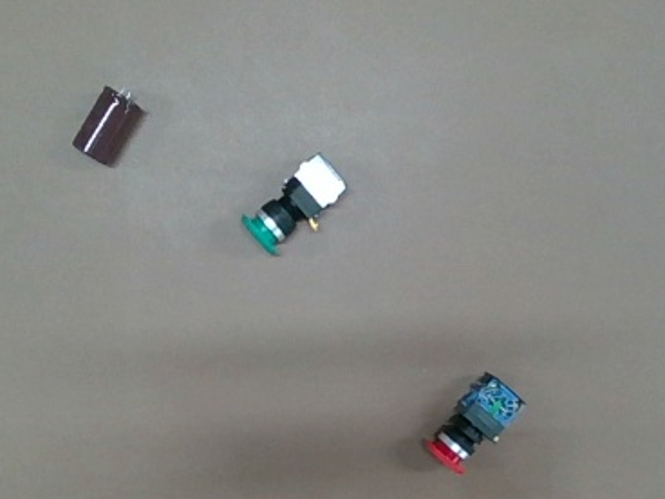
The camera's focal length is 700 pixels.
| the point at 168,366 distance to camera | 550mm. |
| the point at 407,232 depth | 557mm. |
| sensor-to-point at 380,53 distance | 552mm. |
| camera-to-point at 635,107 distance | 563mm. |
